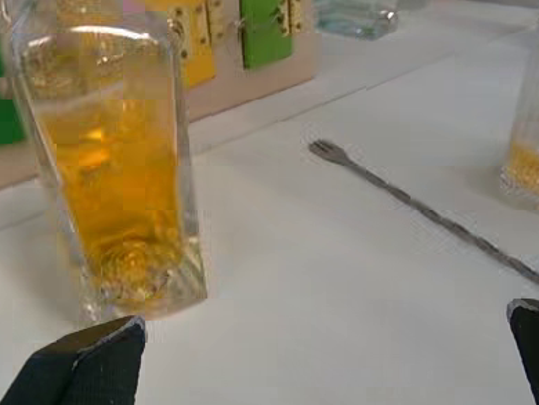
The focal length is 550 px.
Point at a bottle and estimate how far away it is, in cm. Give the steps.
Location: (91, 58)
Opposite edges: (33, 141), (184, 111)
Span in pixels = √((184 - 33)² + (141 - 111)²) = 154 px
True span ≈ 5.4 cm
Distance from the camera = focal length × true span / span in pixels = 550 × 5.4 / 154 = 19.3 cm
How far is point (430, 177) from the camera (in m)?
0.321
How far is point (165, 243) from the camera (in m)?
0.219
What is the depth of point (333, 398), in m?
0.194
